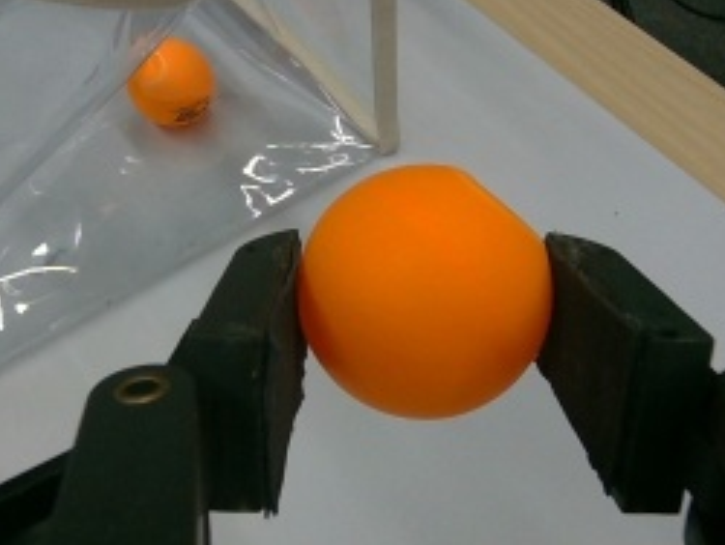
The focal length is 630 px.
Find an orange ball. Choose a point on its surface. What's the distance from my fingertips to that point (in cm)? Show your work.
Where the fingertips would meet: at (419, 282), depth ≈ 11.2 cm
Orange ball: at (172, 82), depth ≈ 28.1 cm
Forward = object depth − fingertip depth = 28.1 − 11.2 = 16.9 cm
Right of the fingertips ≈ -9.7 cm
Down from the fingertips ≈ -7.9 cm
Straight-line distance = √(forward² + right² + down²) = √(16.9² + (-9.7)² + (-7.9)²) = 21.0 cm
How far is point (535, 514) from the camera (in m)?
0.23
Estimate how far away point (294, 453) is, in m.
0.23
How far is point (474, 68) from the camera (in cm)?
34.6
